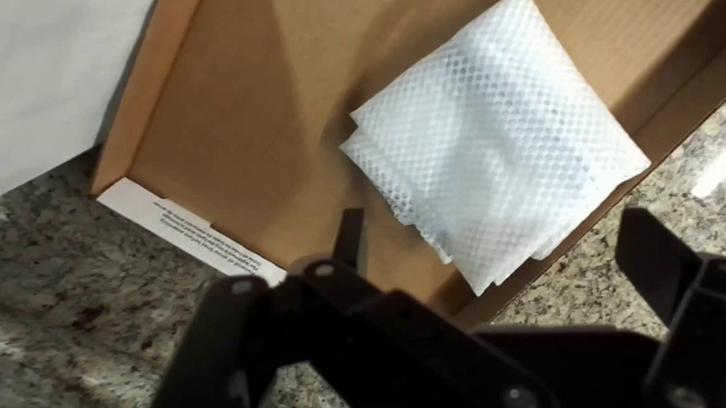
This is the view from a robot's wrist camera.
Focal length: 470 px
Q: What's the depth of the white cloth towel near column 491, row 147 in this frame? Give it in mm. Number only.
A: 315
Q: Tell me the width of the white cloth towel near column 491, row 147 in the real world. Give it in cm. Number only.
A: 16.4
